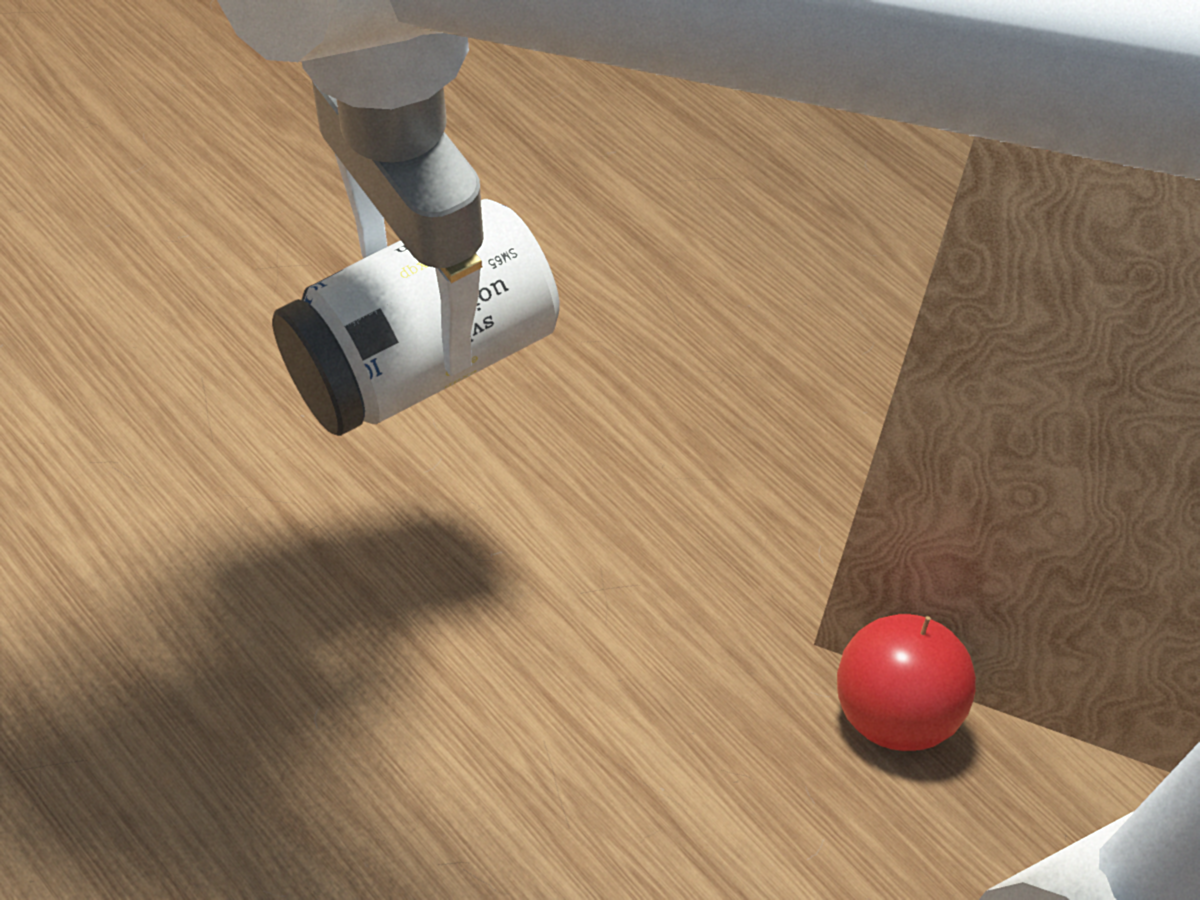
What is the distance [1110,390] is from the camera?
1.325m

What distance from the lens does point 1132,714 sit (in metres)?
1.415

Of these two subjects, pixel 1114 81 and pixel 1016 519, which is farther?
pixel 1016 519

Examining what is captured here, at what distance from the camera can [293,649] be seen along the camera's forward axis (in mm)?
1366

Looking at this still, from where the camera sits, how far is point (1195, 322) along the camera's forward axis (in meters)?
1.294

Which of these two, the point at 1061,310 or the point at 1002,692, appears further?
the point at 1002,692

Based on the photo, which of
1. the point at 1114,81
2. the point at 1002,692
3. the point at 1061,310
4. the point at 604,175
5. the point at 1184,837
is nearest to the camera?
the point at 1114,81

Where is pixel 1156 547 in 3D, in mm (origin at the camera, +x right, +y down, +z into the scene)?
(276, 48, 1361)

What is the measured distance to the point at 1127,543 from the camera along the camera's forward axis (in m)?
1.365

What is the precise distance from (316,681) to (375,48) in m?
0.366

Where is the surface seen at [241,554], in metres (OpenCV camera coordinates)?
(-0.185, 0.054, 1.419)

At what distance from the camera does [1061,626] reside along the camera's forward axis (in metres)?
1.401

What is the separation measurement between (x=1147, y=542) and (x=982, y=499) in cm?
8.4

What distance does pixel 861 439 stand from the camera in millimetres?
1626

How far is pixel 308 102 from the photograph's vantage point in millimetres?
1824

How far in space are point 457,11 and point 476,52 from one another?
35.02 inches

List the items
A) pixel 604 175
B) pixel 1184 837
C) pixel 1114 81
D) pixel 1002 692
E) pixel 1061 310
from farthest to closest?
pixel 604 175 → pixel 1002 692 → pixel 1061 310 → pixel 1184 837 → pixel 1114 81

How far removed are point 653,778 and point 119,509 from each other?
0.318 m

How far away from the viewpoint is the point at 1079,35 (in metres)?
0.884

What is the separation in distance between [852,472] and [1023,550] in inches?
8.79

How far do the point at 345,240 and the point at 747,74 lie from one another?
0.743 metres

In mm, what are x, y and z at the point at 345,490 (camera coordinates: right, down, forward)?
(-137, 22, 1482)
